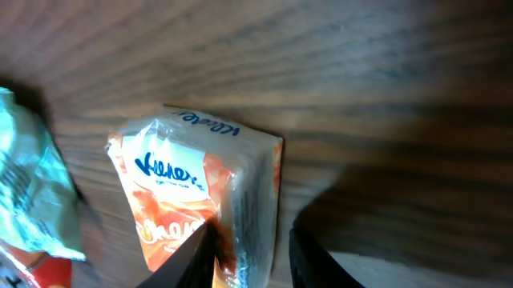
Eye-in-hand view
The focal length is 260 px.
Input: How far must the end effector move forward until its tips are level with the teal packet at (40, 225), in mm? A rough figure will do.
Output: 60
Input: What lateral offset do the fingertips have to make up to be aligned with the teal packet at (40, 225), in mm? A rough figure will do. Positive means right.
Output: -142
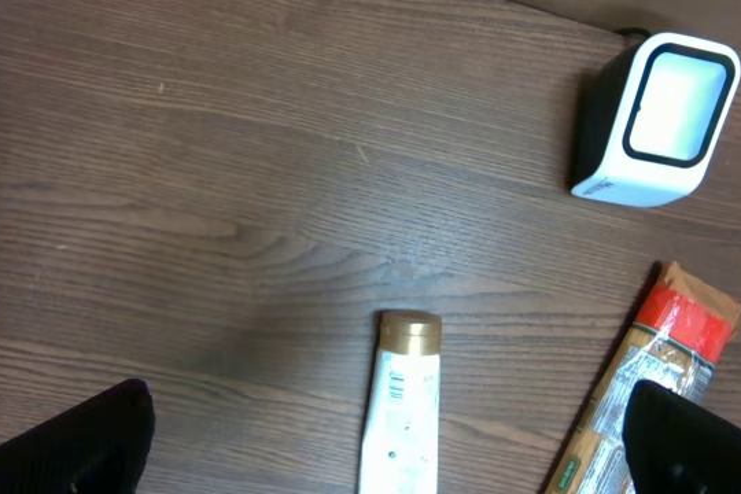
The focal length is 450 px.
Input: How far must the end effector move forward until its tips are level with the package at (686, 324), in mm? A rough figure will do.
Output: 244
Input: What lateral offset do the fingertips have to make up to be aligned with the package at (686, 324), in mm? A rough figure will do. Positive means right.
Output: 264
